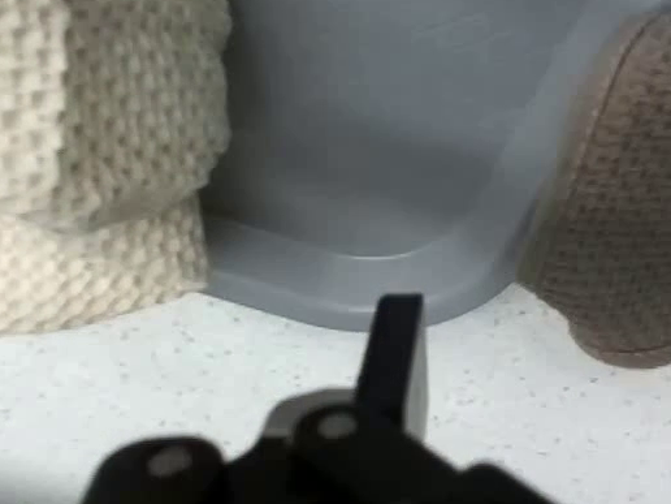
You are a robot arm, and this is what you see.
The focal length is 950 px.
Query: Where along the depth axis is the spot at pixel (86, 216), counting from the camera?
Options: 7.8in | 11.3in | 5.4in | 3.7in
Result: 7.8in
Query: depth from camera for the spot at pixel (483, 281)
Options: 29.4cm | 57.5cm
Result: 29.4cm
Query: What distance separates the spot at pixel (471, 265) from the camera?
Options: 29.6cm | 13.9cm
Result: 29.6cm
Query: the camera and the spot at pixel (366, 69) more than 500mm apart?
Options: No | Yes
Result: No
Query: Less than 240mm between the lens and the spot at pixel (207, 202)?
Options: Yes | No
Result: No
